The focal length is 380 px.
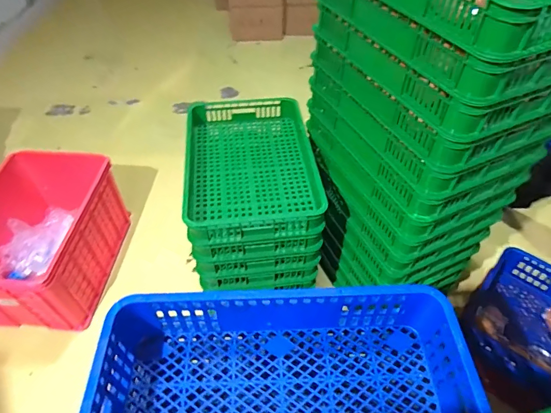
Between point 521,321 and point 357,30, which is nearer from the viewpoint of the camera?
point 357,30

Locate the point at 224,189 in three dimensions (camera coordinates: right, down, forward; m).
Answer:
(-0.169, -0.057, 1.268)

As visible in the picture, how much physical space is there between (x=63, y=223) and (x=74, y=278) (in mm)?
441

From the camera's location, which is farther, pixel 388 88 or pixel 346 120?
pixel 346 120

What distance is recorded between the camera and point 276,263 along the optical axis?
124.1cm

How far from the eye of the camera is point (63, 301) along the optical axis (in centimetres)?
137.8

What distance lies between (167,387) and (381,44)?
850 millimetres

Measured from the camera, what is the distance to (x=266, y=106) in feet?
4.881

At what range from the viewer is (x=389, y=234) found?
1109mm

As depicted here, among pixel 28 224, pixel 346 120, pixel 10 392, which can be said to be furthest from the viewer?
pixel 28 224

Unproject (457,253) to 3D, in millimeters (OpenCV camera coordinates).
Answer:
(605, 158, 1278)

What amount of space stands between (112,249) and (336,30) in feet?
4.183

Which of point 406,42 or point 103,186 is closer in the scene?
point 406,42

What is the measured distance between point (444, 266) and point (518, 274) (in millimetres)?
381

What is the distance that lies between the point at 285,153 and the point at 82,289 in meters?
0.904

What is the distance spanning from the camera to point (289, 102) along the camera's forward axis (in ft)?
4.799

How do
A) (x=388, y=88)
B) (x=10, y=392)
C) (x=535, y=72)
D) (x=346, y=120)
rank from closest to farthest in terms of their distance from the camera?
(x=535, y=72) → (x=388, y=88) → (x=346, y=120) → (x=10, y=392)

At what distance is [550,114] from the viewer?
869 mm

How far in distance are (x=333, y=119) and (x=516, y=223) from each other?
4.046 ft

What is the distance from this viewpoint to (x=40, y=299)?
133.2cm

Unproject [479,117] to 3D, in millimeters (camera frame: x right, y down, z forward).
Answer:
(397, -173, 747)

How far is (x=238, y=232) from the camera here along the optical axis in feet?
3.640

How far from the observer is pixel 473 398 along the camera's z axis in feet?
1.944
